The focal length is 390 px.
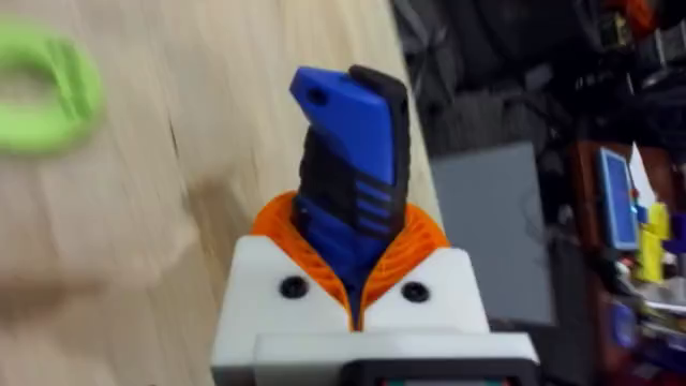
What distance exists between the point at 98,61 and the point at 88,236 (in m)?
0.136

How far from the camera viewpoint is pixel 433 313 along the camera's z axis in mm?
133

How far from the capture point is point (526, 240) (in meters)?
1.320

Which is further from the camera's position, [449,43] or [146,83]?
[449,43]

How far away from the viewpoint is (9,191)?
0.257m

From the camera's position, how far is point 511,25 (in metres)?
1.218

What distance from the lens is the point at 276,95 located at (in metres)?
0.404

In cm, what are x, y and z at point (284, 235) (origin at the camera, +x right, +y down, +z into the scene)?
(-2.7, 2.1, 16.8)

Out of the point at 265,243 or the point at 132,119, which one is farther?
the point at 132,119

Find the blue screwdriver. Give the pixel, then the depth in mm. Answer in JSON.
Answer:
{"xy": [352, 161], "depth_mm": 163}

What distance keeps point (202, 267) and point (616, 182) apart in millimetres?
1304

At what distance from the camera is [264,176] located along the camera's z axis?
379mm

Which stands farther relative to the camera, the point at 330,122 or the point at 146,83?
the point at 146,83

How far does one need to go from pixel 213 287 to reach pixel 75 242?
10.7cm

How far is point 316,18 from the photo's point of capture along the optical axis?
1.510ft

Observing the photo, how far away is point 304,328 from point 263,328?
0.045 ft

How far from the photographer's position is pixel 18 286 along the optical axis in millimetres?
252

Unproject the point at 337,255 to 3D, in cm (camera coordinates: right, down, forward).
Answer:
(-0.5, 3.1, 17.5)
